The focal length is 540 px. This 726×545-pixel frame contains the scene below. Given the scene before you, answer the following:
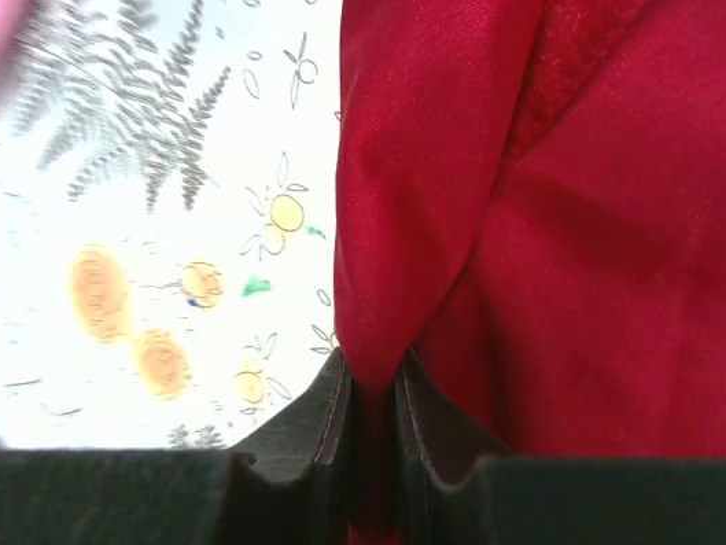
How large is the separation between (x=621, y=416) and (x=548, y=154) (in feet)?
0.213

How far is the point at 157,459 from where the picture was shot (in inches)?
1.36

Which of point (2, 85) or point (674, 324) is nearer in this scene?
point (674, 324)

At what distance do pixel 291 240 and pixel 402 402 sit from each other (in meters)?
0.079

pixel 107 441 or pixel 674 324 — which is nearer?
pixel 674 324

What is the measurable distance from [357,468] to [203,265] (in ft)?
0.324

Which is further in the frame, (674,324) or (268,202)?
(268,202)

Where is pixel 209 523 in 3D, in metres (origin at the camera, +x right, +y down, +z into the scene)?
(-0.010, 0.016, 0.034)

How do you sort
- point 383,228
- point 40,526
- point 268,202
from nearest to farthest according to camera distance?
point 40,526 → point 383,228 → point 268,202

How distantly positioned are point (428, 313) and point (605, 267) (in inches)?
1.68

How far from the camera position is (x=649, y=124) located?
11.5 centimetres

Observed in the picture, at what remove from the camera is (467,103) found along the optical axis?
114 millimetres

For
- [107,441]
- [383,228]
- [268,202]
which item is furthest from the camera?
[107,441]

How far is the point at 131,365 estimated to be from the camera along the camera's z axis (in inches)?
8.33

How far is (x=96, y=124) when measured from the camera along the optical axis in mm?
204

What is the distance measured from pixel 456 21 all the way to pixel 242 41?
0.083 m

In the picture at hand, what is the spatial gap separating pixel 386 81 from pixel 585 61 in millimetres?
45

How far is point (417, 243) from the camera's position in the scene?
0.118m

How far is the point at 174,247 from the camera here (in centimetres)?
19.2

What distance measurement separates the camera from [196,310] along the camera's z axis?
19.1cm

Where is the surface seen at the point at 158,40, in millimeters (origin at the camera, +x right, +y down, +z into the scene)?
(-69, -78, 185)

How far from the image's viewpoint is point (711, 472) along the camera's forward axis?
32 millimetres

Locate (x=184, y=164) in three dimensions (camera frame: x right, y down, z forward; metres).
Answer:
(-0.060, -0.037, 0.186)
